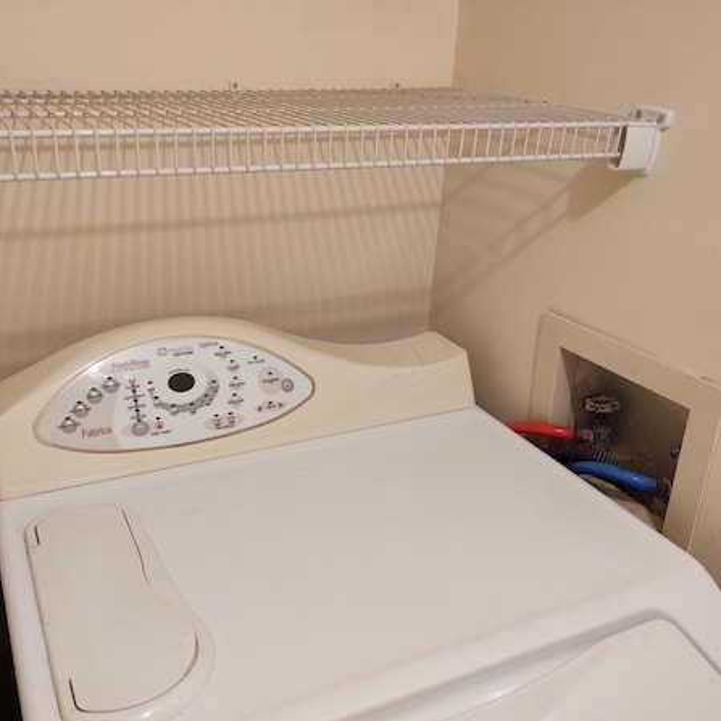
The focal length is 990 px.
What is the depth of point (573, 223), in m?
1.300
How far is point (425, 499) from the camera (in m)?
1.163
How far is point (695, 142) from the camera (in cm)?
111.4
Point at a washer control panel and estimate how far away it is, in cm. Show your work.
Pixel: (171, 397)
Edge pixels: (39, 416), (304, 375)
Size in pixels = √((304 − 39)² + (416 − 375)²) = 268 px
Real size ≈ 33.0 cm
Distance = focal length × real size / size in pixels = 990 × 33.0 / 268 = 121.9 cm
